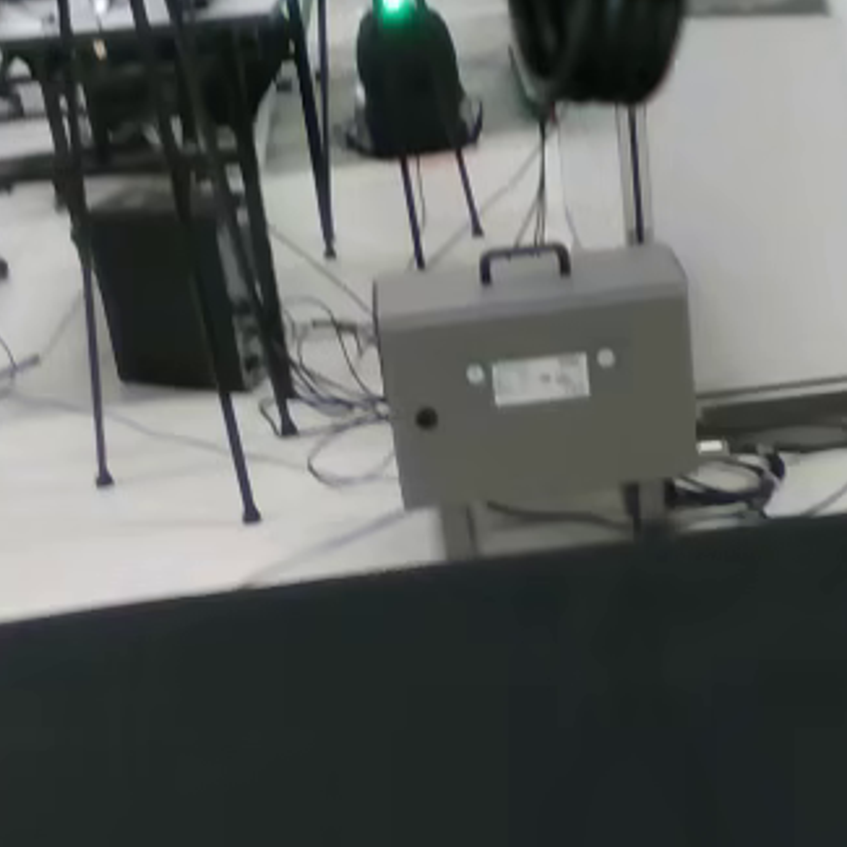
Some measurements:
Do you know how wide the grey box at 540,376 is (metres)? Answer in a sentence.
I'd say 0.44 m.

